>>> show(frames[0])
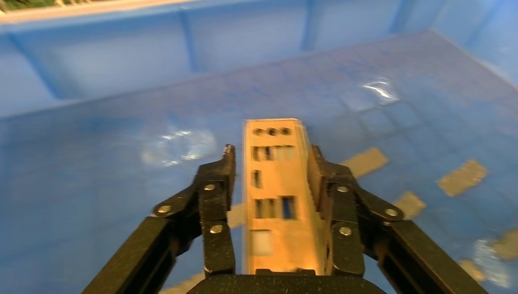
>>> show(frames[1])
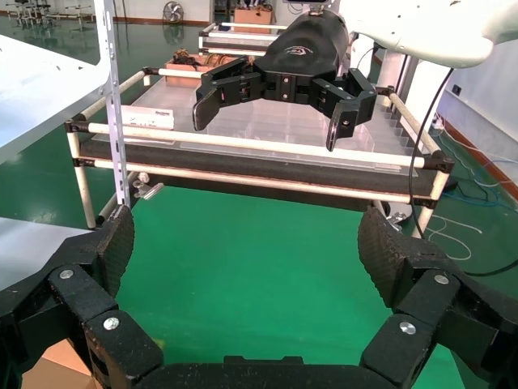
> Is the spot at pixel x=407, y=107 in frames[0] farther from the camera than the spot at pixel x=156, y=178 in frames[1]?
no
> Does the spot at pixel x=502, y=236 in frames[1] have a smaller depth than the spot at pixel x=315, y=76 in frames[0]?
no
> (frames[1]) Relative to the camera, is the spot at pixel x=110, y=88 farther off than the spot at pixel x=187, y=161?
no
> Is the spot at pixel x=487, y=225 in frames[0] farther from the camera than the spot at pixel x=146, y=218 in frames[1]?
no
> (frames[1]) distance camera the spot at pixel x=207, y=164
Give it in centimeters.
101.7cm
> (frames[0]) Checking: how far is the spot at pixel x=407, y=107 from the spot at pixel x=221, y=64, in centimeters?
19.0cm
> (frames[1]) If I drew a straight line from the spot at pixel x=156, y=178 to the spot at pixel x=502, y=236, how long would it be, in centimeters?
196.6cm
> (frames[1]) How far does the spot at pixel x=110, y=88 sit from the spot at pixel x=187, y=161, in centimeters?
43.8cm
